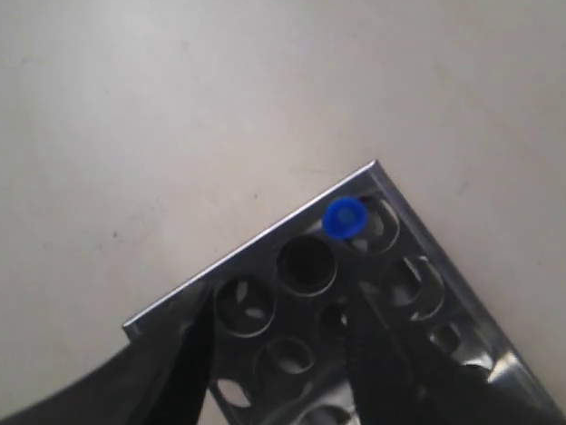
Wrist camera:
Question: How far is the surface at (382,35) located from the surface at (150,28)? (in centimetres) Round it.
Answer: About 14 centimetres.

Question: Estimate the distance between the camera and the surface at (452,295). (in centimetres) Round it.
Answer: About 15 centimetres from the camera.

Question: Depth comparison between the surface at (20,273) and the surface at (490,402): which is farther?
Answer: The surface at (20,273), it's more distant.

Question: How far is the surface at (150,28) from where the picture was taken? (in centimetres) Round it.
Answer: Roughly 27 centimetres from the viewpoint.

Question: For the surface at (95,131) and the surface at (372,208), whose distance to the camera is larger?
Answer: Farther: the surface at (95,131)

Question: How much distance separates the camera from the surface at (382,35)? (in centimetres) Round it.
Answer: 25 centimetres from the camera.

